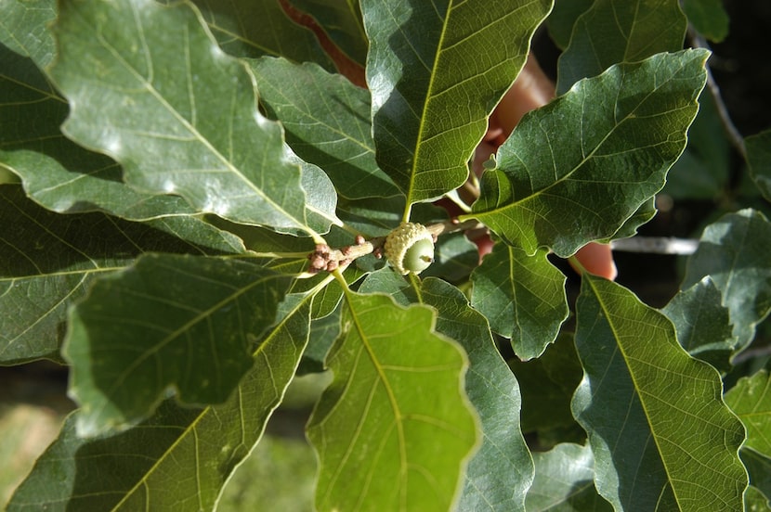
The estimated width of the green leaf near (592,154) is 4 cm.
The distance between the camera and the acorn near (410,248) comes out to 28 cm.
The distance between the lens and the branch near (372,247) is 28 cm.
